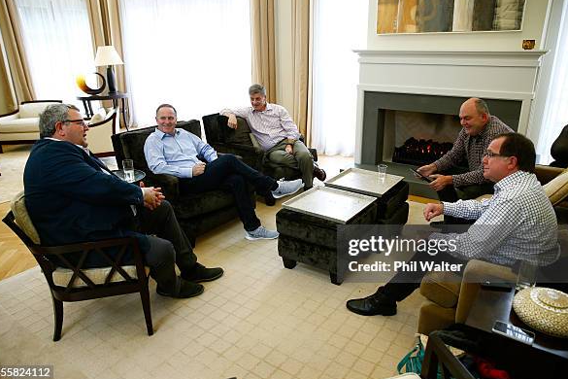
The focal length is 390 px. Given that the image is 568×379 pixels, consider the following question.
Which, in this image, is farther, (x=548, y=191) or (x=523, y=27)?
(x=523, y=27)

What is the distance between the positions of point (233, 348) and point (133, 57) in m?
6.07

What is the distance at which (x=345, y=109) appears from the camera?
4.85m

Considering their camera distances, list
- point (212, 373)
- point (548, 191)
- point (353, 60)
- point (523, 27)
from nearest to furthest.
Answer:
point (212, 373), point (548, 191), point (523, 27), point (353, 60)

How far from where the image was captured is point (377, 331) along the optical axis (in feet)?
6.63

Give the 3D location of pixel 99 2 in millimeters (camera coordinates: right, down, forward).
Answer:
(-3031, -3071, 6391)

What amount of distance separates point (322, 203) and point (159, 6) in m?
5.02

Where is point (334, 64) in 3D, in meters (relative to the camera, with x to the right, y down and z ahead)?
(0.62, -1.52, 4.75)

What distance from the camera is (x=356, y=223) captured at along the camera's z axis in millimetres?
2420

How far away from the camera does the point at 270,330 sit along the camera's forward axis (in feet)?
6.71

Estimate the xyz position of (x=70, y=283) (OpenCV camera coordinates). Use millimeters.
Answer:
(-1032, 453, 1886)

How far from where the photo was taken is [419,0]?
3.54 metres

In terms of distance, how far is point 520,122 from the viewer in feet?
10.8

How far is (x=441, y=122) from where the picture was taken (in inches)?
163

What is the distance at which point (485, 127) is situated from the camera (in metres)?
2.76

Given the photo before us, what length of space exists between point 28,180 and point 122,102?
217 inches

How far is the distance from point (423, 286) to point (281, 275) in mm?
1017

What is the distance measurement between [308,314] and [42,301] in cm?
158

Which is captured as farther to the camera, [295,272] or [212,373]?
[295,272]

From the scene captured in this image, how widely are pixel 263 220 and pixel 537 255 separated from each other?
2095 millimetres

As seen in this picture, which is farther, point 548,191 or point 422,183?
point 422,183

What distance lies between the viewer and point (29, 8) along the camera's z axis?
6.28 metres

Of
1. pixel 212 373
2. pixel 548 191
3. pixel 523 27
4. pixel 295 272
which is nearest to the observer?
pixel 212 373
